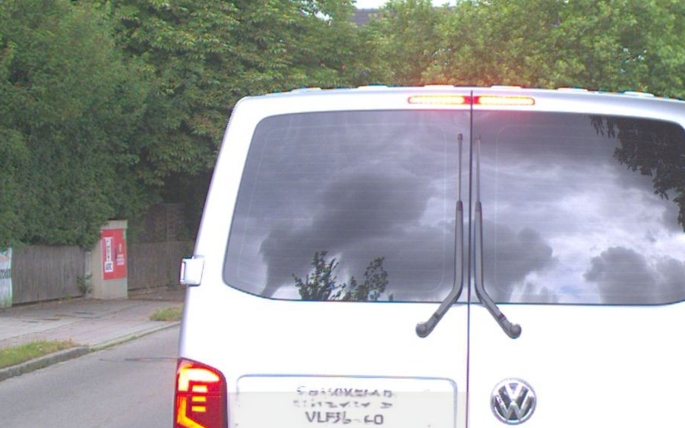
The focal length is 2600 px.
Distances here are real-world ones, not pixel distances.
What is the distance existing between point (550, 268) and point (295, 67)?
47214 millimetres

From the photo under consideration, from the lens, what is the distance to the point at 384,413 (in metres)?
7.68

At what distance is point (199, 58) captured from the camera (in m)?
53.8

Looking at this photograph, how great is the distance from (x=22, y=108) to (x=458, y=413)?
34444 millimetres

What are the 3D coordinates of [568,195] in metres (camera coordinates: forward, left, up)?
(7.52, -0.65, 0.05)

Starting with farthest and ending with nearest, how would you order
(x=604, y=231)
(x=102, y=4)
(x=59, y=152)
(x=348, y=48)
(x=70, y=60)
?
1. (x=348, y=48)
2. (x=102, y=4)
3. (x=59, y=152)
4. (x=70, y=60)
5. (x=604, y=231)

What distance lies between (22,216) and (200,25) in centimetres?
1270

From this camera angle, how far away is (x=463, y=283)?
761 cm

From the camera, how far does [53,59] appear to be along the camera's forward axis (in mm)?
41436

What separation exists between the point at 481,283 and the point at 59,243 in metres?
39.7

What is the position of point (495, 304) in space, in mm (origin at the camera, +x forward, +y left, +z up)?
(7535, -444, -261)

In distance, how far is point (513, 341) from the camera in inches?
298

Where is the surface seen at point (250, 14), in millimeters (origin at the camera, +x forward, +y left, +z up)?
(53613, 1877, 4057)

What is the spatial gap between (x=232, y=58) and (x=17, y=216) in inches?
526

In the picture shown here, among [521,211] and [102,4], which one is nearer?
[521,211]

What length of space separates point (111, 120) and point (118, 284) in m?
6.11

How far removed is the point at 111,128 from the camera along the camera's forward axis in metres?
49.6

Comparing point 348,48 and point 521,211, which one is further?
point 348,48

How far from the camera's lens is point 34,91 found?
41.1 m

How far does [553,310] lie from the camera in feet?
24.9

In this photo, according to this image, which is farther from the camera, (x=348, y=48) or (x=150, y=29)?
(x=348, y=48)

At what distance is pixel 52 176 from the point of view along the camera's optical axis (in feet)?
146

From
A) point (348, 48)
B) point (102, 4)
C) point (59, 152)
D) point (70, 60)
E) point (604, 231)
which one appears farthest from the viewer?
point (348, 48)
